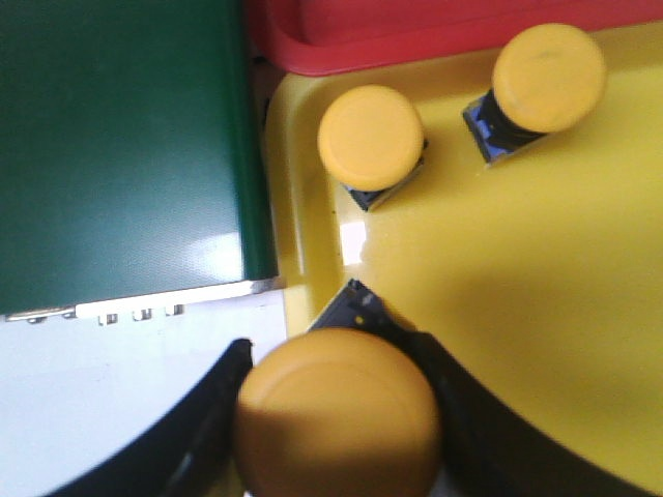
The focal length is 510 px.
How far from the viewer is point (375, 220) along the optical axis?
10.09 inches

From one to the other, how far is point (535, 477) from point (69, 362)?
0.892 ft

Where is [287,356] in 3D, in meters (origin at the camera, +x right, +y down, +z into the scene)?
(-0.007, 0.021, 0.090)

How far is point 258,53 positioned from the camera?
246mm

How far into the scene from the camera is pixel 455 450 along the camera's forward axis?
0.079 metres

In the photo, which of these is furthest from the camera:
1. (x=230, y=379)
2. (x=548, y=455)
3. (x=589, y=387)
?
(x=589, y=387)

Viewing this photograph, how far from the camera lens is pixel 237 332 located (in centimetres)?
26.7

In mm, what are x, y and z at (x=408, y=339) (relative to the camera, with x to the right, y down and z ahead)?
(17, 22, 109)

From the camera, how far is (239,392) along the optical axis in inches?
3.55

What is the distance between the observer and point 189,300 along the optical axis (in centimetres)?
19.6

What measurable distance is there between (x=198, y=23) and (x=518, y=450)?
0.190 meters

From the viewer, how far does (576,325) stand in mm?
242

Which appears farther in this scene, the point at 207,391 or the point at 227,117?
the point at 227,117

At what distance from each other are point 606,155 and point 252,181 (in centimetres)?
16.9

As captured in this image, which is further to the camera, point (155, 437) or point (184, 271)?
point (184, 271)

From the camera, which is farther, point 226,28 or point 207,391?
point 226,28

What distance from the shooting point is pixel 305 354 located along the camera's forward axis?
0.090 m

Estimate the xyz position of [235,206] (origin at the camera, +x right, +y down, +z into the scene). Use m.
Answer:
(-0.036, -0.012, 0.197)

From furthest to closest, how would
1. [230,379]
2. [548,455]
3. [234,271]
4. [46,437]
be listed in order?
[46,437] > [234,271] > [230,379] > [548,455]

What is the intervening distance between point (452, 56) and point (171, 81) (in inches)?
4.72

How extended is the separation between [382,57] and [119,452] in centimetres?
19.8

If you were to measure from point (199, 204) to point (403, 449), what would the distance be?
0.139 m

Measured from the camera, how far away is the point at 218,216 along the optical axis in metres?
0.197
